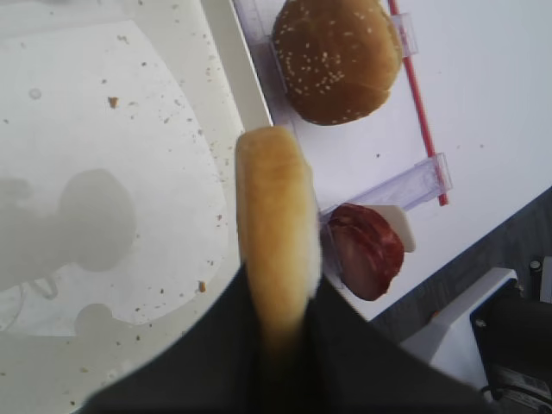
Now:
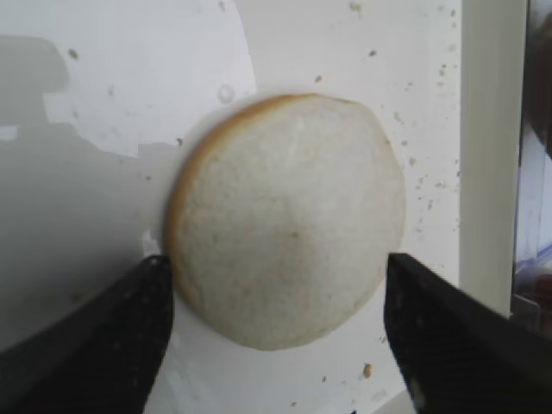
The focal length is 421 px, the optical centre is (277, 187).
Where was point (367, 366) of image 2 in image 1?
[200, 283]
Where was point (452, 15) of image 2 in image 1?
[206, 36]
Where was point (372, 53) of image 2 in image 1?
[144, 62]
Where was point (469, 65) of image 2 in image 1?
[229, 65]
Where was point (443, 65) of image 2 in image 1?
[208, 67]
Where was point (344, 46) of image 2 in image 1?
[120, 59]
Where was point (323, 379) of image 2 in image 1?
[159, 291]
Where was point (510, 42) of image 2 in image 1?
[241, 45]
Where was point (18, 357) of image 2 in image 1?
on the gripper
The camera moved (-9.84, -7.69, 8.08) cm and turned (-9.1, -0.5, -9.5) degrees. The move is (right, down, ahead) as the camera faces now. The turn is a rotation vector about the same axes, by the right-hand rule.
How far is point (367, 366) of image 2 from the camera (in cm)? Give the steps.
Match in image 1: (200, 283)
Lens distortion: small
Without the rotation = (200, 283) rotated by (9.1, 0.5, 9.5) degrees = (196, 201)
Disparity in x = 196 - 367 = -171 px
Pixels from centre = 196 - 277 = -81 px
Depth = (focal length * move right - pixels from centre * move ahead) / disparity = (421 * (-9.84) - (-81) * 8.08) / (-171) = (-4142.64 - (-654.48)) / (-171) = -3488.16 / (-171) = 20.4 cm
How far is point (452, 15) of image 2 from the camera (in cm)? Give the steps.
Match in image 1: (206, 36)
Lens distortion: small
Without the rotation = (206, 36) rotated by (9.1, 0.5, 9.5) degrees = (238, -55)
Disparity in x = 238 - 452 = -214 px
Pixels from centre = 238 - 277 = -39 px
Depth = (focal length * move right - pixels from centre * move ahead) / disparity = (421 * (-9.84) - (-39) * 8.08) / (-214) = (-4142.64 - (-315.12)) / (-214) = -3827.52 / (-214) = 17.9 cm
